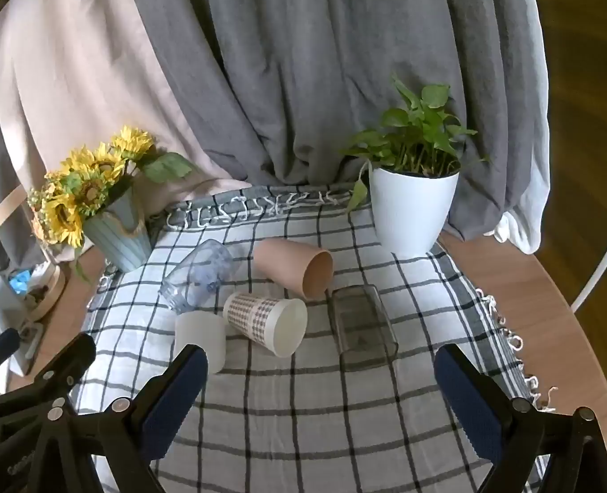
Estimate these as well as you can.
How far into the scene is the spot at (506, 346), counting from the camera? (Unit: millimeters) 269 millimeters
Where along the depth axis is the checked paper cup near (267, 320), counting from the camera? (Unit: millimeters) 292 millimeters
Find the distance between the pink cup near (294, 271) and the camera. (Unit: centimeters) 35.3 centimeters
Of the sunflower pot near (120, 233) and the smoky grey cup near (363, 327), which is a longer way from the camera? The sunflower pot
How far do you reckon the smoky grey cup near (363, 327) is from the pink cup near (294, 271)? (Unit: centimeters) 11.5 centimeters
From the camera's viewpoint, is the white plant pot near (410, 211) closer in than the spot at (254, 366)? No
